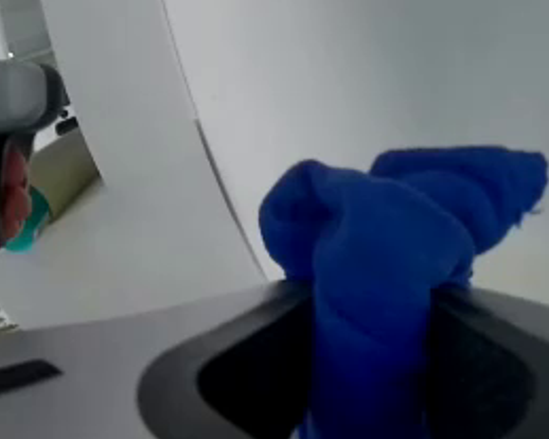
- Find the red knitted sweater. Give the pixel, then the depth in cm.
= can't see any red knitted sweater
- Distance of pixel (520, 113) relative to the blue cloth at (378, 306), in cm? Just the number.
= 18.3
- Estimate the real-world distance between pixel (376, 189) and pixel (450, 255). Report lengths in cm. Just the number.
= 2.9
